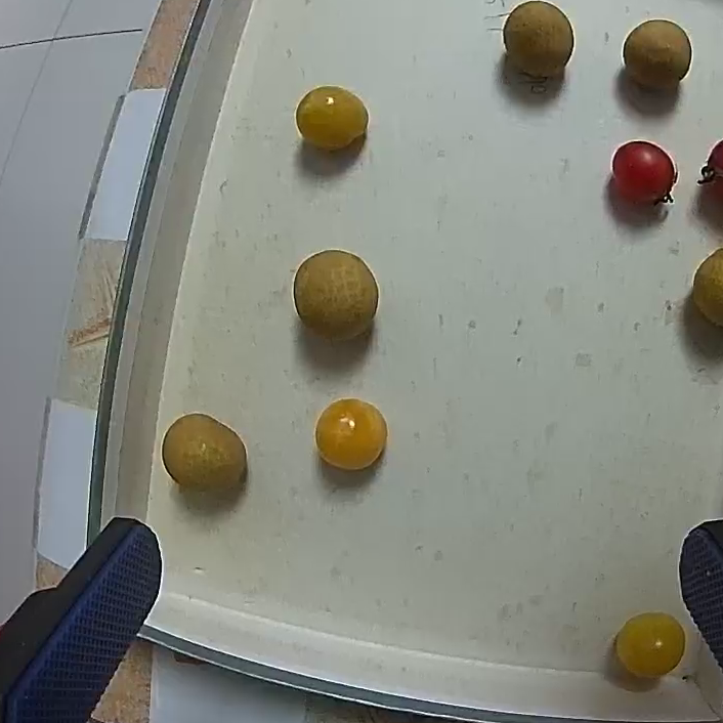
Is the statement that the yellow cherry tomato near (352, 430) outsizes the white tray near (568, 417) in real life untrue? -> Yes
Which would less easily pass through a narrow gap, the yellow cherry tomato near (352, 430) or the white tray near (568, 417)? -> The white tray
A caption banner slides in from one edge of the photo. From which edge, bottom or top, must it come to cover the yellow cherry tomato near (352, 430) before the brown round fruit near (336, 292)? -> Bottom
